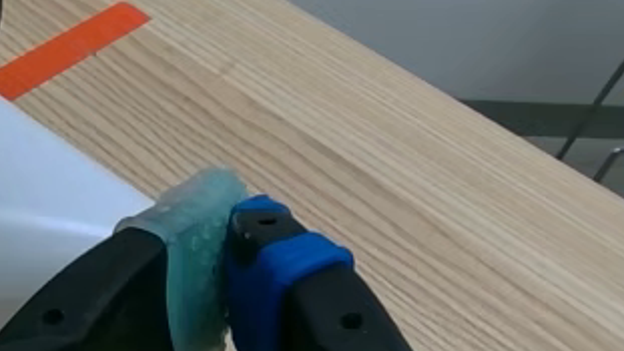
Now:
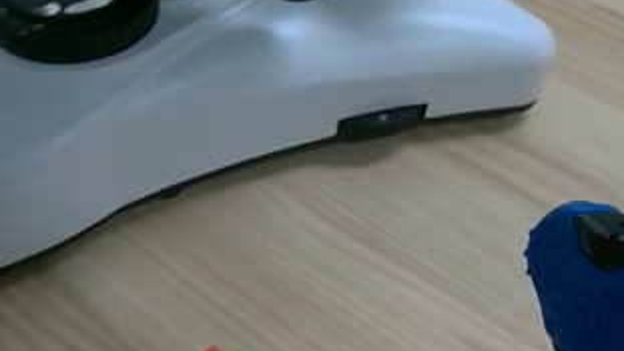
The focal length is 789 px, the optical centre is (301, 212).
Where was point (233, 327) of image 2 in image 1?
out of view
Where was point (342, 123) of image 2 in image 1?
out of view
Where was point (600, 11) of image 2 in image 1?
[308, 147]
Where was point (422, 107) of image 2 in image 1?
out of view
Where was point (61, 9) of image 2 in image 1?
out of view
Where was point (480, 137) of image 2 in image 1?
out of view
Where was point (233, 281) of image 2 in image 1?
out of view
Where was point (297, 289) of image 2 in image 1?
out of view
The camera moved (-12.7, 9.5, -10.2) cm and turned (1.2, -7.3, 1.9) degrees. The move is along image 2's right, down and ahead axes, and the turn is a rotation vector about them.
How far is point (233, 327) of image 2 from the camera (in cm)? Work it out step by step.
Same point in image 1: out of view, so can't triangulate
Depth ≈ 29.7 cm
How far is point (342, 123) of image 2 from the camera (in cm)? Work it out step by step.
Same point in image 1: out of view, so can't triangulate
Depth ≈ 34.4 cm
